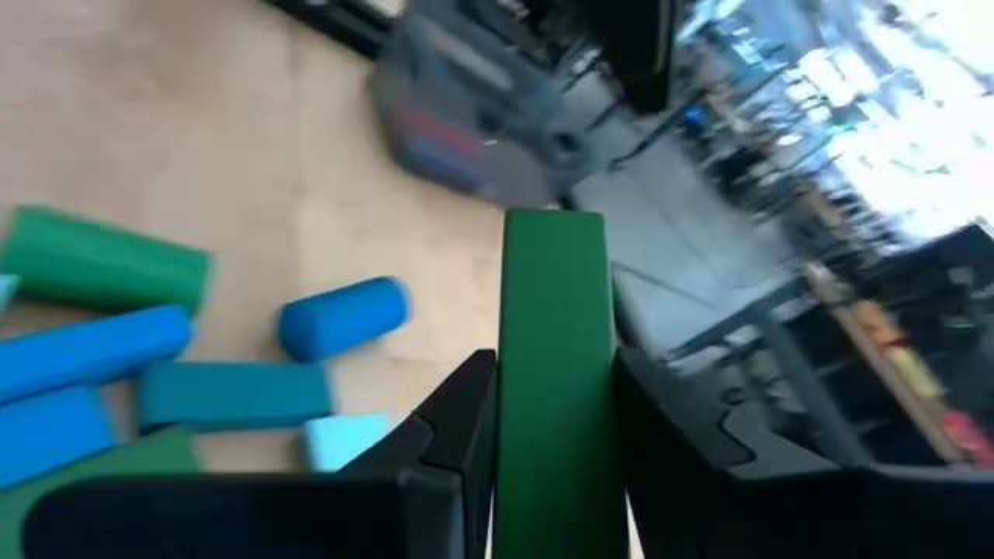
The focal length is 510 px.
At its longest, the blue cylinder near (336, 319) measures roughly 2.6 inches.
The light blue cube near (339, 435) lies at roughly 8.2 inches from the camera.
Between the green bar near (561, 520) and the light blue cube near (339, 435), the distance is 5.8 inches.
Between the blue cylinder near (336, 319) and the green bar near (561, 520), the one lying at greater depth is the blue cylinder.
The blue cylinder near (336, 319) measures 1.1 inches across.
